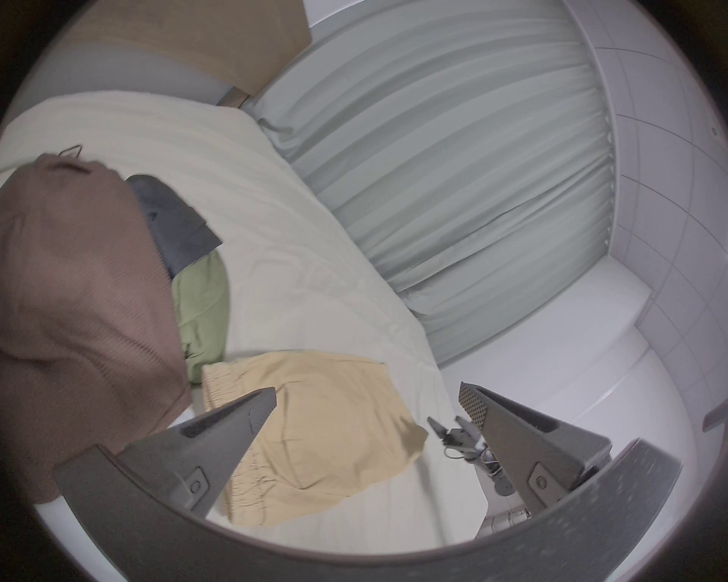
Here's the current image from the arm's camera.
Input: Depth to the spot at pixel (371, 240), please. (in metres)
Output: 1.203 metres
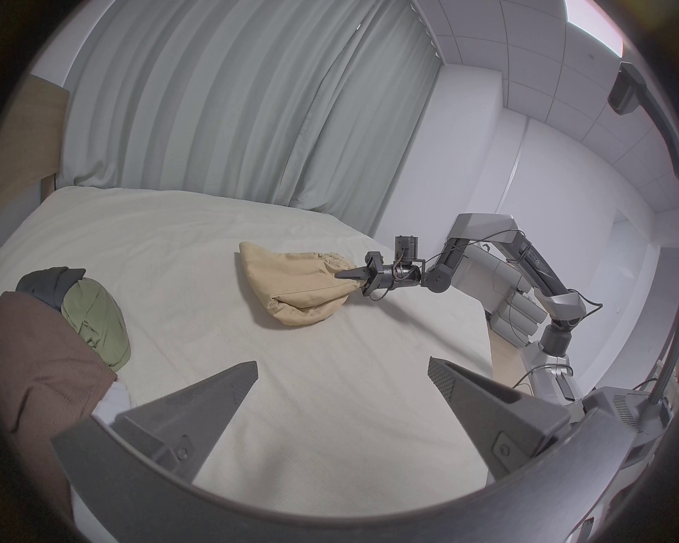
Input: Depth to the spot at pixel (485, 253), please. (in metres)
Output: 1.832 metres
